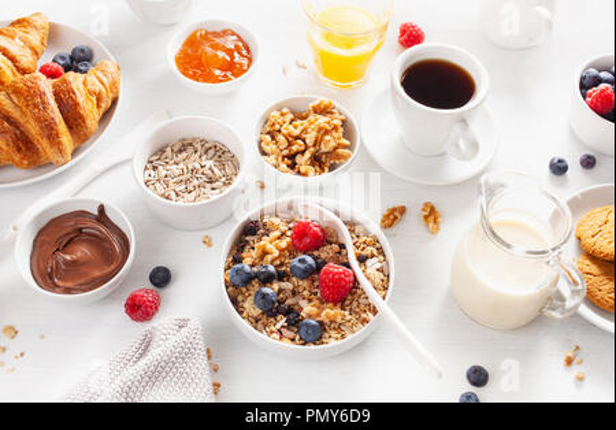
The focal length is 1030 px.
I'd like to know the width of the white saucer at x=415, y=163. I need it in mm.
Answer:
About 120 mm.
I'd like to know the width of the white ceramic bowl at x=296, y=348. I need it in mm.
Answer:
About 137 mm.
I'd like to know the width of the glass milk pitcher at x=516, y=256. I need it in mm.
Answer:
About 117 mm.
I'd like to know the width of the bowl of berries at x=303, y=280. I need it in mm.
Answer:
About 131 mm.
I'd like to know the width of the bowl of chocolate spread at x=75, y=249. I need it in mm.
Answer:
About 100 mm.
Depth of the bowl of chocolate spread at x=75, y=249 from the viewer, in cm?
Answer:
Depth: 87.9 cm.
